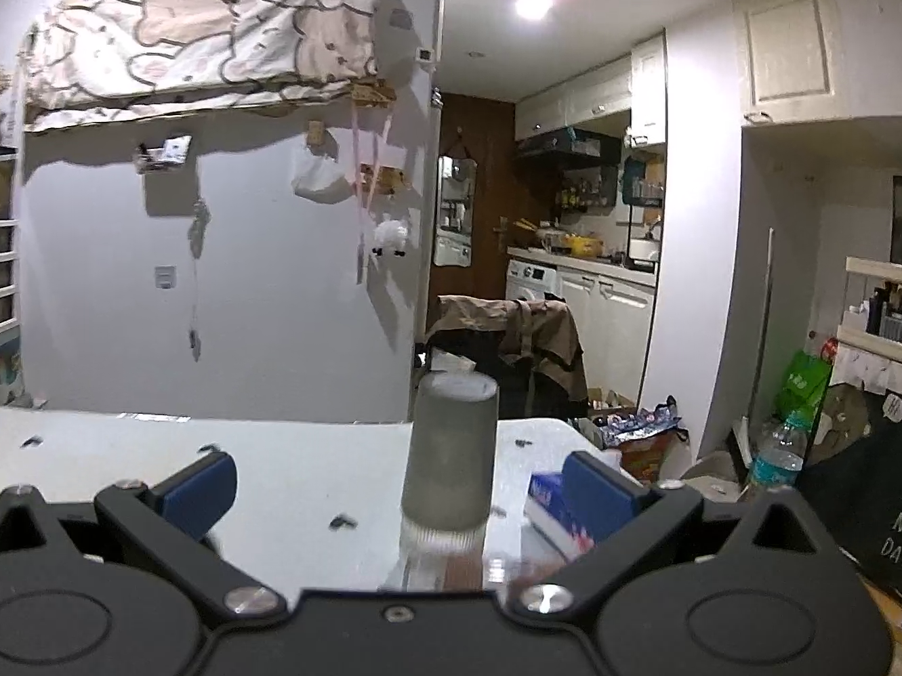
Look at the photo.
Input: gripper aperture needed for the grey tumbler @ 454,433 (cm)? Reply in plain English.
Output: For the grey tumbler @ 454,433, the width is 6 centimeters.
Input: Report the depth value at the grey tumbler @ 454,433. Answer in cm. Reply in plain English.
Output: Seen from the camera, the grey tumbler @ 454,433 lies at a depth of 35 centimeters.
